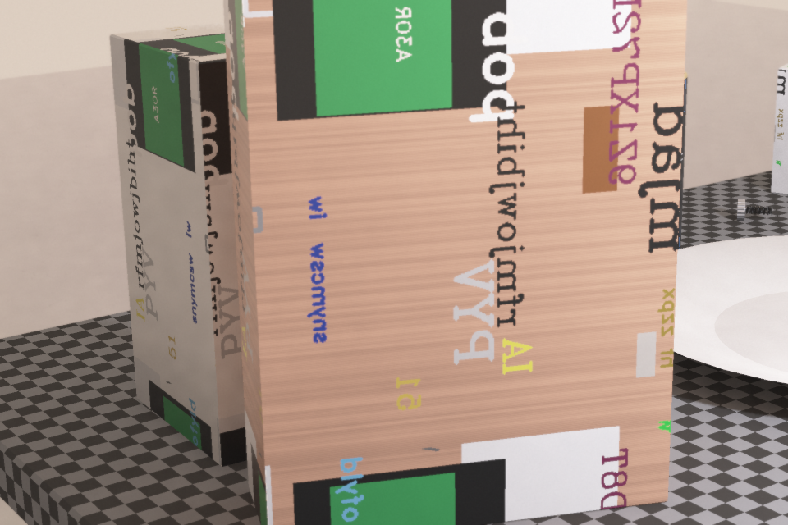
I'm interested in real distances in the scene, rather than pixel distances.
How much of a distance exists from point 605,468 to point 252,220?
17.5 cm

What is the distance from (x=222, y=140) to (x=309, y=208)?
86mm

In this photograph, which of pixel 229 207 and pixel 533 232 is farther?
pixel 229 207

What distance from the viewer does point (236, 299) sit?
627mm

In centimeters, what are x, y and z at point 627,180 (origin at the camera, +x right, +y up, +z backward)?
(8.7, 3.1, -56.0)

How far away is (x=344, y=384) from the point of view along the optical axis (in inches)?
21.97

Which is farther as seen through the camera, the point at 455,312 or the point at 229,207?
the point at 229,207

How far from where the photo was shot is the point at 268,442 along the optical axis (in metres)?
0.558

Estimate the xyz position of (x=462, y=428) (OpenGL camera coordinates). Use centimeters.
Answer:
(2.6, -6.3, -57.4)

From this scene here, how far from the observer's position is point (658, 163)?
56.1cm

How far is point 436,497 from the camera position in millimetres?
580

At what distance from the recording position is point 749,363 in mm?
728

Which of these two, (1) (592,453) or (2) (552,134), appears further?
(1) (592,453)

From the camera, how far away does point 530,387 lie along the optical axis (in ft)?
1.889

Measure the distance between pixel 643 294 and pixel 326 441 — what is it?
0.133 metres

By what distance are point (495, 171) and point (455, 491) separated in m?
0.127

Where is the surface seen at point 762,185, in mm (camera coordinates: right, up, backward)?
(264, 55, -1080)

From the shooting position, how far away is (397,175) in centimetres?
53.9

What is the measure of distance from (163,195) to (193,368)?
7.6 centimetres

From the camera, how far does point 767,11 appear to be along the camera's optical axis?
254.79 inches

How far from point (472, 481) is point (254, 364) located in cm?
9.6
